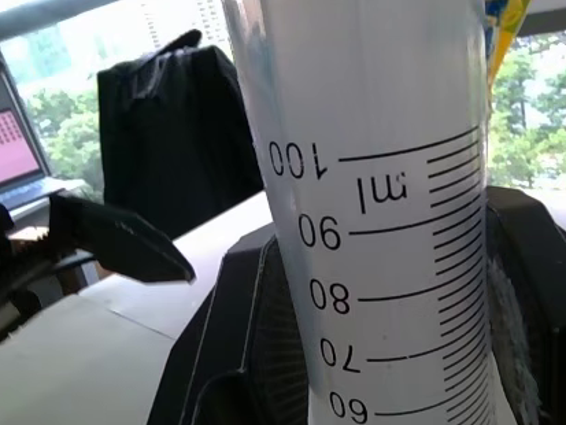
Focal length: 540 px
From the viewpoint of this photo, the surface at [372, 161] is 0.068 meters away.
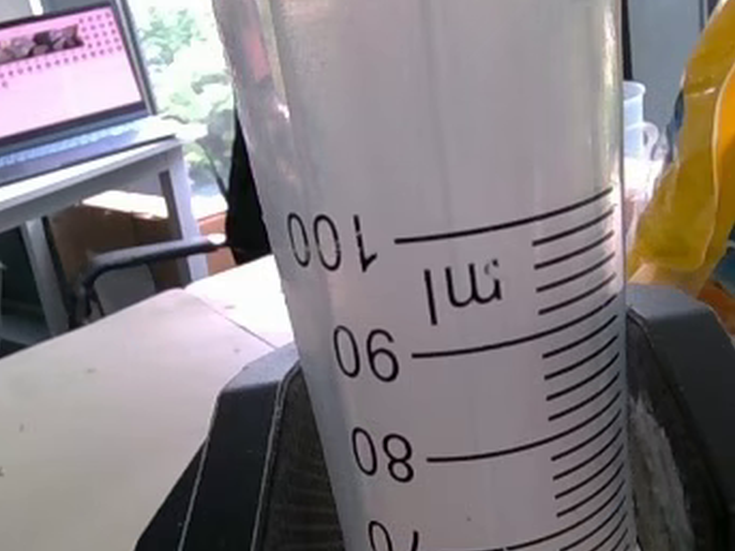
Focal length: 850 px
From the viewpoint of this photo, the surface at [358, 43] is 0.066 meters away.
